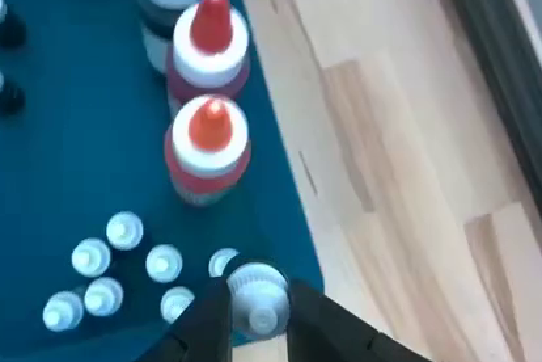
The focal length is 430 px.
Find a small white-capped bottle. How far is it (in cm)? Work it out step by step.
Location: (90, 252)
Edges: (71, 257), (110, 257)
Span in pixels = 110 - 71 = 39 px
Real span ≈ 1.9 cm
Depth = focal length × real span / span in pixels = 430 × 1.9 / 39 = 20.9 cm
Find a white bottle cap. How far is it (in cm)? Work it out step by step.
Location: (105, 293)
Edges: (103, 277), (103, 316)
Span in pixels = 316 - 277 = 39 px
Real span ≈ 1.9 cm
Depth = focal length × real span / span in pixels = 430 × 1.9 / 39 = 20.9 cm
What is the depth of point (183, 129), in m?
0.150
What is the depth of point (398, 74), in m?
0.261
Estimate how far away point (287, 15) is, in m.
0.260
